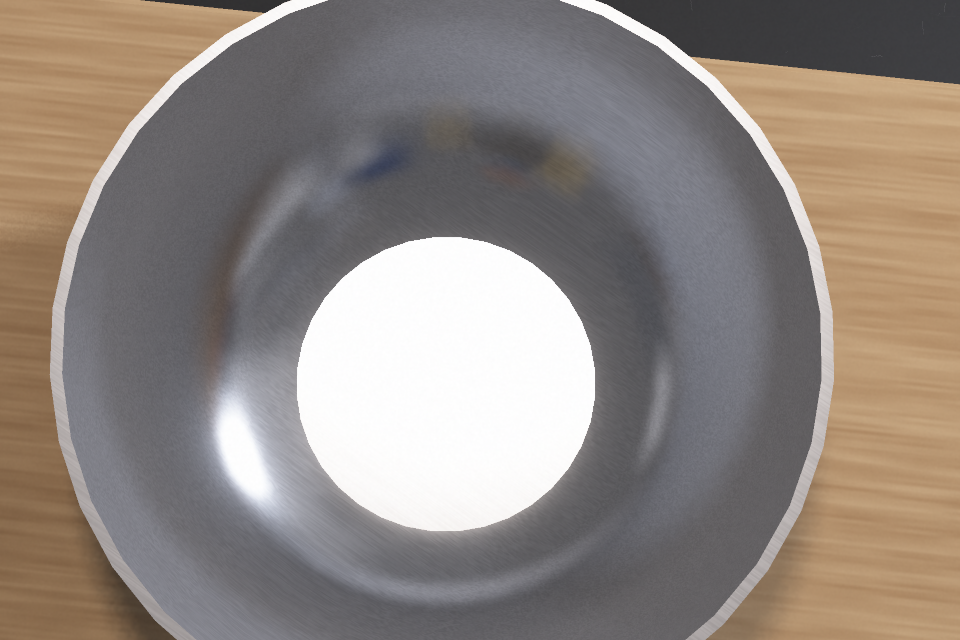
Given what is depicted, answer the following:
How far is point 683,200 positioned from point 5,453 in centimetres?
19.1

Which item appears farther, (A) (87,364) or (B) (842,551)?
(B) (842,551)

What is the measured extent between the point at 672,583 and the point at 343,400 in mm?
103

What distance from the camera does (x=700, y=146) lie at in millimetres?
604

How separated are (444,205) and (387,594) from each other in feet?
0.347

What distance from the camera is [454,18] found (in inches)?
23.86

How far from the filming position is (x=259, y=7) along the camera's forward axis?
1562 mm

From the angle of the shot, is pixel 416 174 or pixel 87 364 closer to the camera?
pixel 87 364

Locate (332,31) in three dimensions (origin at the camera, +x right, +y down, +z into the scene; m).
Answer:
(-0.038, -0.073, 0.604)

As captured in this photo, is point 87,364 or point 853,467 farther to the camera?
point 853,467

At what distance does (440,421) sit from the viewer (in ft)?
2.062

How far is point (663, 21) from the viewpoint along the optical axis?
61.37 inches

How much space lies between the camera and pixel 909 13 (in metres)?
1.559

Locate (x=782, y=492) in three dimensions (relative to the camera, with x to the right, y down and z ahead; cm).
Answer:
(7.3, 4.2, 57.5)

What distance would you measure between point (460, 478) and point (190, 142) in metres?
0.113

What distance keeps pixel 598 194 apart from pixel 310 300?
0.082m

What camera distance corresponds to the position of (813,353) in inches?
22.80

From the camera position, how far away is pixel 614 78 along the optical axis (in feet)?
1.994

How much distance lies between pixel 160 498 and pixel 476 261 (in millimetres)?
108

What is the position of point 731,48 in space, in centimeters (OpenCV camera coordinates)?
(16.5, -17.8, 155.5)

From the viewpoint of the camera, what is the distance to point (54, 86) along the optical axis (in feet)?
2.137
